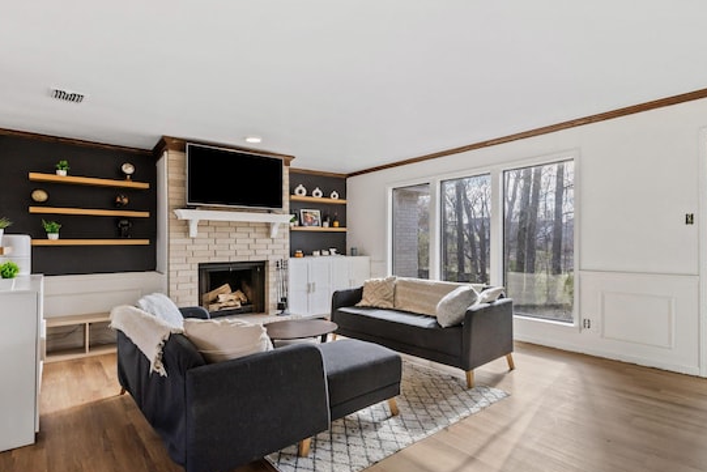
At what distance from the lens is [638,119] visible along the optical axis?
3667mm

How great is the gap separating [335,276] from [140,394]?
398 cm

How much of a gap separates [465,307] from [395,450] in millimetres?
1412

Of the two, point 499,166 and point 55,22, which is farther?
point 499,166

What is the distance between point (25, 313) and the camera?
2.46 meters

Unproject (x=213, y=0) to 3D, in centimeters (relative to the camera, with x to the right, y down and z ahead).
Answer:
(-71, -120, 213)

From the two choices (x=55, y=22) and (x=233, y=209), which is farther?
(x=233, y=209)

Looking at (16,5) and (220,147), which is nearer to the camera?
(16,5)

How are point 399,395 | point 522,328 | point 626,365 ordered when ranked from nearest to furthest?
point 399,395 → point 626,365 → point 522,328

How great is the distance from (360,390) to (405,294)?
6.40 feet

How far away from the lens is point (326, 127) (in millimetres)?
4371

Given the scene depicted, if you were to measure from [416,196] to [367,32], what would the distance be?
3931 mm

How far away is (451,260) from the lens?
18.2ft

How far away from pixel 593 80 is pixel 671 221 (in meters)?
1.52

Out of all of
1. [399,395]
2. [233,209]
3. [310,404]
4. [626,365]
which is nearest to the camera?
[310,404]

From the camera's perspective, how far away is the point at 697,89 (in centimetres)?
321

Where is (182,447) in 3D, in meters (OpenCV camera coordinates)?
(-0.79, 0.99, 1.90)

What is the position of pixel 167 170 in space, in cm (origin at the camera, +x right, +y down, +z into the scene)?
(-216, -76, 489)

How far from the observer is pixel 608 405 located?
276cm

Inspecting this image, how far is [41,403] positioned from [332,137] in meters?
3.61

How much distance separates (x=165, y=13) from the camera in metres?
2.26

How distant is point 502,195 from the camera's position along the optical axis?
484 centimetres

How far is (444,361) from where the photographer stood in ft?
10.8
